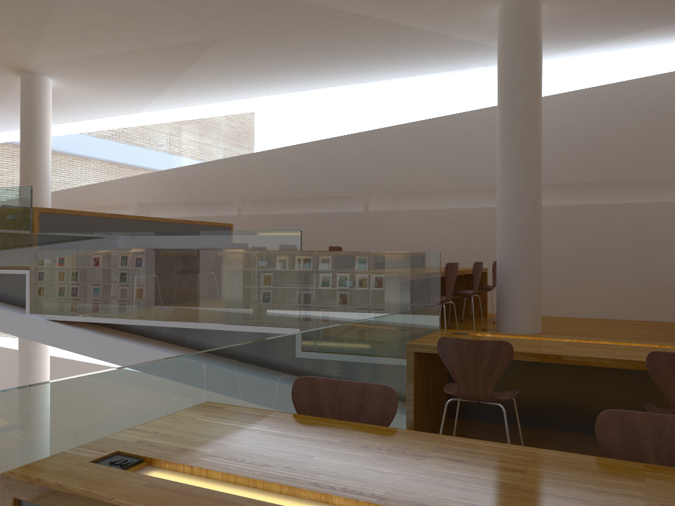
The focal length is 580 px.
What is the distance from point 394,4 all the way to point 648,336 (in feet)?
13.5

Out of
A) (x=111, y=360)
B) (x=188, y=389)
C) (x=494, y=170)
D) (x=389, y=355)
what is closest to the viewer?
(x=188, y=389)

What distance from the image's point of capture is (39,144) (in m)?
8.78

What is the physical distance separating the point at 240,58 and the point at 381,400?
6.71 metres

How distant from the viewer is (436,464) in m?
1.44

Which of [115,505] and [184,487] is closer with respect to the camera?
[115,505]

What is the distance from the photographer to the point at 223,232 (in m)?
4.79

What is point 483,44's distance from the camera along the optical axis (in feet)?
23.0

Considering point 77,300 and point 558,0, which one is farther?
point 558,0

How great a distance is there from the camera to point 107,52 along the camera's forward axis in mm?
7799

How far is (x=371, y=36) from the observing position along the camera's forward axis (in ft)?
22.7

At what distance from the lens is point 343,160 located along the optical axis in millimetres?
8534

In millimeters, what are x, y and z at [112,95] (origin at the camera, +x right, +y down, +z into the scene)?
(-3663, -2558, 9511)

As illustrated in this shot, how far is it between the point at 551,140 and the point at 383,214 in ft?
7.85

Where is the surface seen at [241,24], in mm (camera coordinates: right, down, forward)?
(-1104, -2629, 6730)

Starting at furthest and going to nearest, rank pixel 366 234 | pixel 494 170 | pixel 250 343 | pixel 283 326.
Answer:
pixel 366 234 > pixel 494 170 > pixel 283 326 > pixel 250 343

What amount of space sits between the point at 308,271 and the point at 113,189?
7262 millimetres

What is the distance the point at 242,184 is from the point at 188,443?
26.1ft

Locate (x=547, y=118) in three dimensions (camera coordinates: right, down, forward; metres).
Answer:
(2.62, -1.68, 7.30)

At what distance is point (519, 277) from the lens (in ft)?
18.4

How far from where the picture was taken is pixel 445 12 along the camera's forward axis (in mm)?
6147

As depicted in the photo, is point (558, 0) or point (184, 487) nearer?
point (184, 487)

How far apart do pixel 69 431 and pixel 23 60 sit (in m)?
8.32
